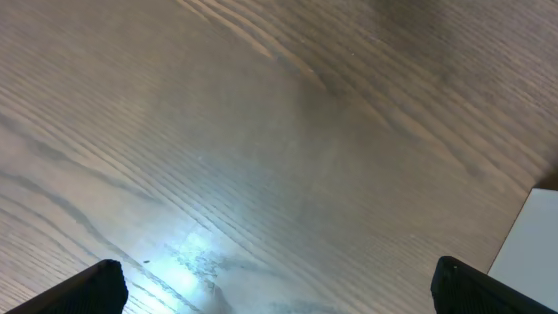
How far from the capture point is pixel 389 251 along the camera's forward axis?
0.33 m

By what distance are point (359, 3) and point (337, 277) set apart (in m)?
0.28

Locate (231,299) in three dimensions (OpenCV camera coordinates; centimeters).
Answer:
(-4.8, 14.3, 32.1)

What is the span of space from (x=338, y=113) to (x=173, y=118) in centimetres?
16.4

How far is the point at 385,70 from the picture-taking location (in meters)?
0.33

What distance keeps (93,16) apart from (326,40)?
235 mm

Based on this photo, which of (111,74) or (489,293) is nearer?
(489,293)

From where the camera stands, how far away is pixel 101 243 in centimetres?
31.7

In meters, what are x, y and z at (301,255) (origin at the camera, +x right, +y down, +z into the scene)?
(0.022, 0.098, 0.324)

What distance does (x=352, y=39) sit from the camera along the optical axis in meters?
0.33

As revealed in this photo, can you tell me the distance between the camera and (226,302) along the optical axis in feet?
1.05

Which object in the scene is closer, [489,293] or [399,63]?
[489,293]

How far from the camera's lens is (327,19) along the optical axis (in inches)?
12.88

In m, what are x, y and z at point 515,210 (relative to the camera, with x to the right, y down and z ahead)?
(0.237, 0.054, 0.329)

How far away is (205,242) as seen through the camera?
0.32m

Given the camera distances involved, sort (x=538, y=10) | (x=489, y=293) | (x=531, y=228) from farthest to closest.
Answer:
(x=538, y=10), (x=531, y=228), (x=489, y=293)

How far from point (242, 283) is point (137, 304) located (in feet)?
0.35

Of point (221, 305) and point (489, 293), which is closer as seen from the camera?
point (489, 293)

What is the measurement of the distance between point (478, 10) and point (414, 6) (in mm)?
65

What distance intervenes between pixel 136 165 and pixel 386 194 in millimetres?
251

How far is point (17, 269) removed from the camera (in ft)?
1.03

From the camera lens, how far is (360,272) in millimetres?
326

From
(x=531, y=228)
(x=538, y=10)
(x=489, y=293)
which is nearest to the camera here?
(x=489, y=293)
